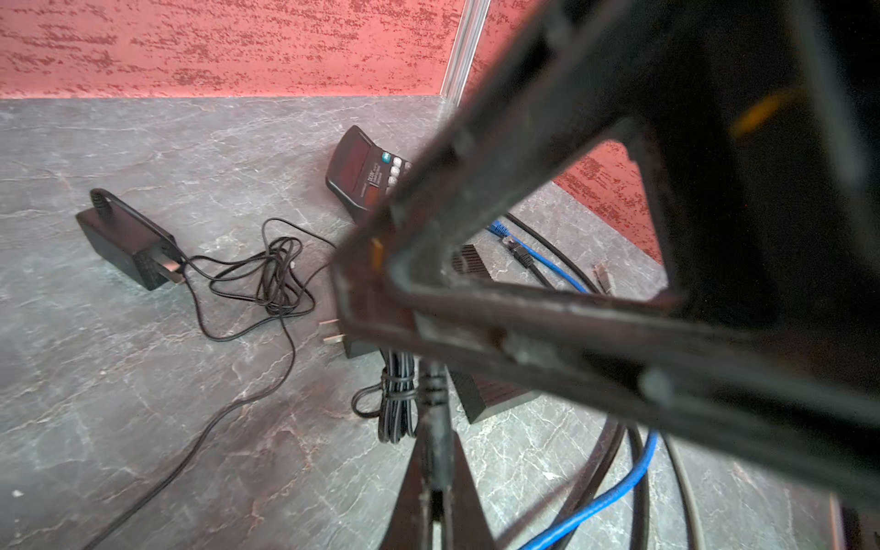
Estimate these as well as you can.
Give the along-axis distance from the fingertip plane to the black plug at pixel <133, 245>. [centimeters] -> About 12.1 centimeters, forward only.
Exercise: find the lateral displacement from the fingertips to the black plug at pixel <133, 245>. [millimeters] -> My estimate is 187 millimeters left.
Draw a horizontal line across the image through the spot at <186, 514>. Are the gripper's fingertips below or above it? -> The gripper's fingertips appear above the spot at <186, 514> in the image.
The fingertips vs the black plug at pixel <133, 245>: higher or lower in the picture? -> In the picture, the fingertips appear lower than the black plug at pixel <133, 245>.
